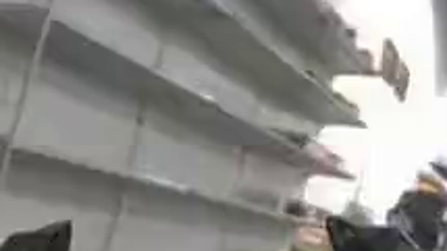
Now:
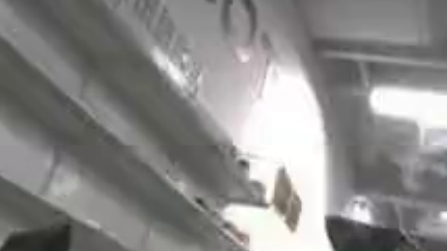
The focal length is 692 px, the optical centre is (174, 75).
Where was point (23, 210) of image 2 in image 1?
[139, 87]
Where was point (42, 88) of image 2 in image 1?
out of view
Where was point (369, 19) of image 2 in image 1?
out of view
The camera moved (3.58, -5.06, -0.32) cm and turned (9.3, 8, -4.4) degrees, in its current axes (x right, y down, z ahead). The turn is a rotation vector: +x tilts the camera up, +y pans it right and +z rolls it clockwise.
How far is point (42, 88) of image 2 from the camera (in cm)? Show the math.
Same point in image 1: out of view, so can't triangulate
Depth ≈ 217.8 cm
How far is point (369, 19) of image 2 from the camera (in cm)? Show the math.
Same point in image 1: out of view, so can't triangulate
Depth ≈ 541.0 cm
